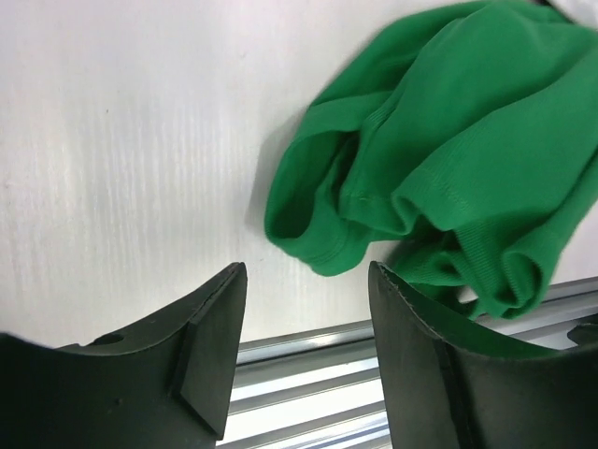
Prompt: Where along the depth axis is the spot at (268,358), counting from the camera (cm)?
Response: 23.6

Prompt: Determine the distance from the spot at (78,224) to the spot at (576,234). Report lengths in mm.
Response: 382

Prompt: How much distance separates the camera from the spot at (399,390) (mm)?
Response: 100

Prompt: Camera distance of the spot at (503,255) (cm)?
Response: 18.9

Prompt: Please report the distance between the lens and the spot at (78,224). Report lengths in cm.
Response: 18.0

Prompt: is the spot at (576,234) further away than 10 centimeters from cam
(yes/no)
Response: yes

